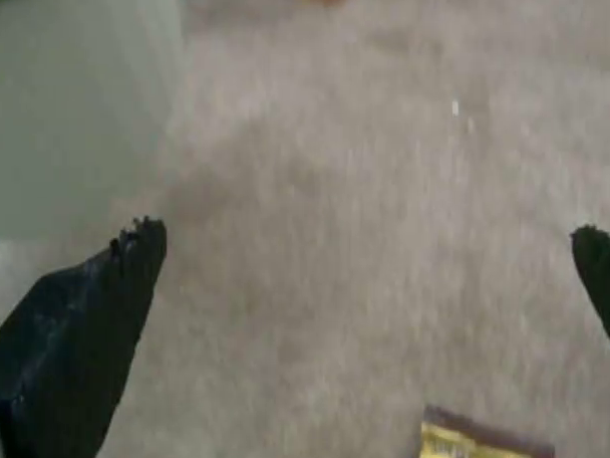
1. Give me the depth of the bin at [15, 78]. Measure in centimetres. Round it. Reply in plain English.
Along the camera's viewing axis, the bin at [15, 78] is 20 cm out.
2. Judging from the image, how far is the bin at [15, 78] from point [464, 254] (centimetres)? Round it. Reply in plain English.
Point [464, 254] lies at a distance from the bin at [15, 78] of about 32 cm.
3. Would you say point [559, 6] sits under 30 cm away from the camera? Return a boolean.
False
